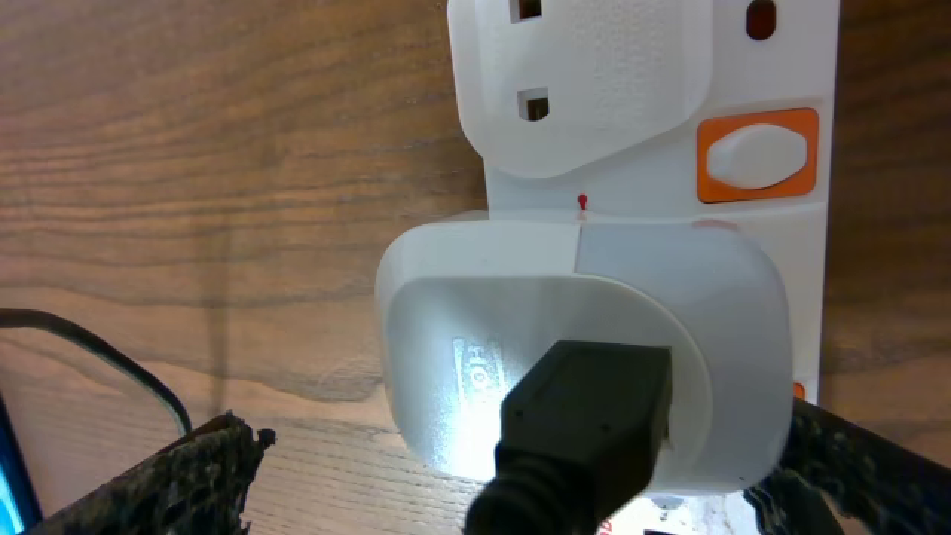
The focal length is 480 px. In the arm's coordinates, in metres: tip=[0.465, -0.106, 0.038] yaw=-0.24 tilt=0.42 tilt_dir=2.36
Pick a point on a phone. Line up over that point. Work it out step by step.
Phone: at (24, 511)
Spot straight below the gripper: (469, 442)
Offset right in the image ≈ -0.300 m
Offset up in the image ≈ -0.147 m
Image right, in the arm's axes = (cos(yaw), sin(yaw)) = (cos(-0.24), sin(-0.24)) = (0.971, -0.238)
Image up, in the arm's axes = (-sin(yaw), cos(yaw)) = (0.238, 0.971)
Move = offset right * image right + offset up * image up = -0.300 * (0.971, -0.238) + (-0.147) * (0.238, 0.971) = (-0.326, -0.071) m
Goal = tip + move = (0.465, -0.106) + (-0.326, -0.071) = (0.139, -0.177) m
Distance to move = sqrt((-0.326)^2 + (-0.071)^2) = 0.334 m
Lined up before the move (within 0.02 m)? 0.334 >= 0.02, so no
